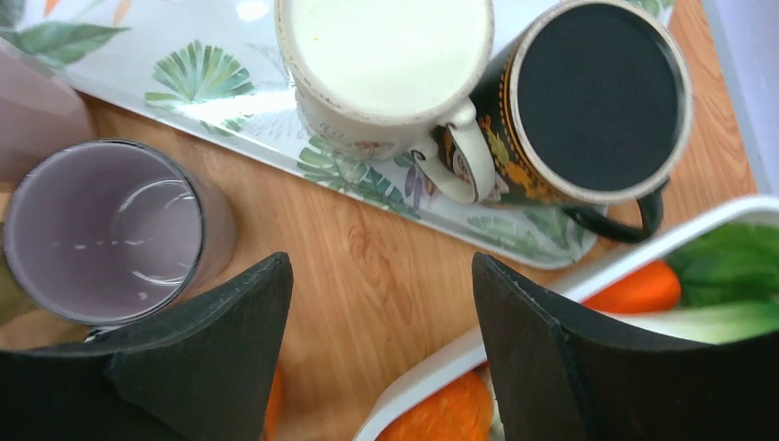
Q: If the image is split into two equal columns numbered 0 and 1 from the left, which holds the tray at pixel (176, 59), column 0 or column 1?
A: column 0
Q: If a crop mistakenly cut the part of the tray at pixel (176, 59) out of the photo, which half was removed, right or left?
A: left
